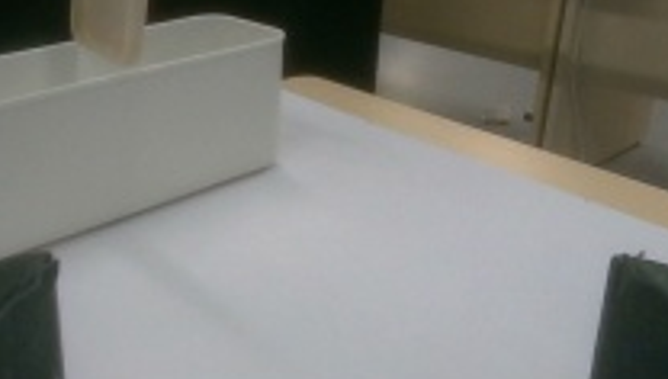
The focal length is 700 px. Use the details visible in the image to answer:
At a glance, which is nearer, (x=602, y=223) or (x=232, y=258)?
(x=232, y=258)

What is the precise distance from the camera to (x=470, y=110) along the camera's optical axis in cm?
256.9

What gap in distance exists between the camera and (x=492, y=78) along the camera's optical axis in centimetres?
274.7

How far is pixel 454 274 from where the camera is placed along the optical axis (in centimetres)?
39.1

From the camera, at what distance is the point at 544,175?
54.2cm

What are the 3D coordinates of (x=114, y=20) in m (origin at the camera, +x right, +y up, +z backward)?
(-0.130, 0.099, -0.408)

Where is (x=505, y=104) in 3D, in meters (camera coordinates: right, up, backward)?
(0.607, 0.299, -2.608)

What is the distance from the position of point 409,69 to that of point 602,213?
242.8 centimetres

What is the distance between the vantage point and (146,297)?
1.199 feet

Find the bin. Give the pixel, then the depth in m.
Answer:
(65, 149), 0.390 m

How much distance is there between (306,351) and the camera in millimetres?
327

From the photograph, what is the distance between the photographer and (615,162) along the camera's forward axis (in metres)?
2.196

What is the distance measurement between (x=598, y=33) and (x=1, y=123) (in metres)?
1.677

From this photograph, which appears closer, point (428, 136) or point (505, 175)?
point (505, 175)

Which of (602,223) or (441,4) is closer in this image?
(602,223)

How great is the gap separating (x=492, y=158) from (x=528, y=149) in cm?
4.0

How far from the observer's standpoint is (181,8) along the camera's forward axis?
3.852ft

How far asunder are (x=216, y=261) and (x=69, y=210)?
9.7cm
